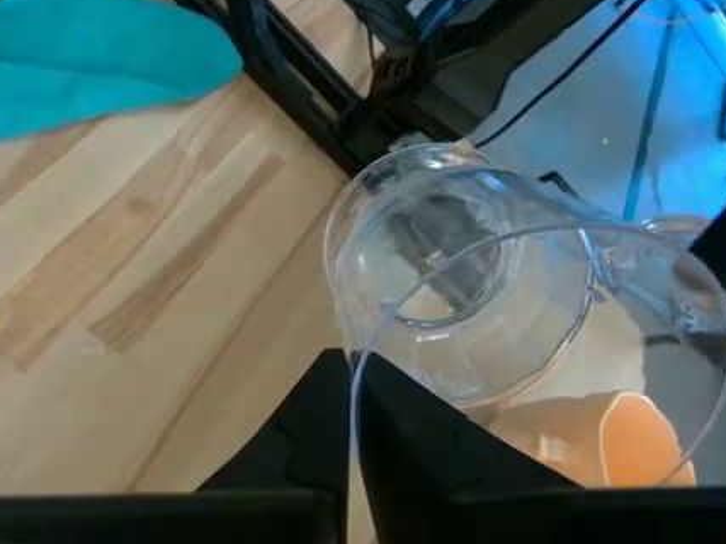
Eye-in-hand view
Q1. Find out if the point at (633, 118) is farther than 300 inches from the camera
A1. no

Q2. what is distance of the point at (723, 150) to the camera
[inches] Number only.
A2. 171.1

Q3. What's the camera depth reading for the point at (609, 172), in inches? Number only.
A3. 120.0

